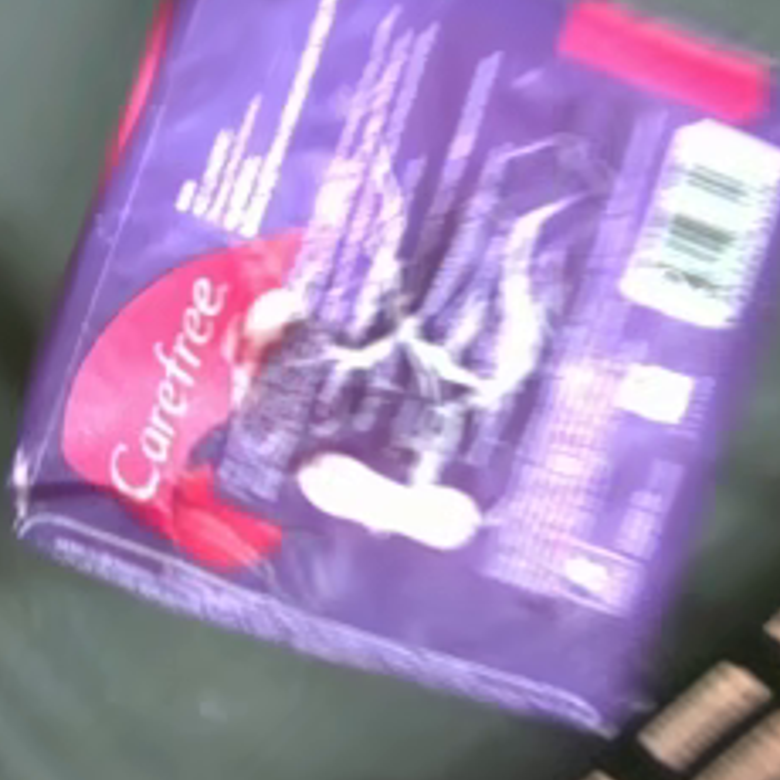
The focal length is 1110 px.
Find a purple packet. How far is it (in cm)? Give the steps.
Location: (391, 374)
Endpoints: (103, 193), (731, 411)
Size in pixels = √((731 − 103)² + (411 − 193)²) = 665 px
Real size ≈ 11.5 cm
Distance = focal length × real size ÷ size in pixels = 1110 × 11.5 ÷ 665 = 19.2 cm
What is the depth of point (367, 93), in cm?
18.6
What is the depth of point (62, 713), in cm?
23.6
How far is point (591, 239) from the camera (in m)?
0.190
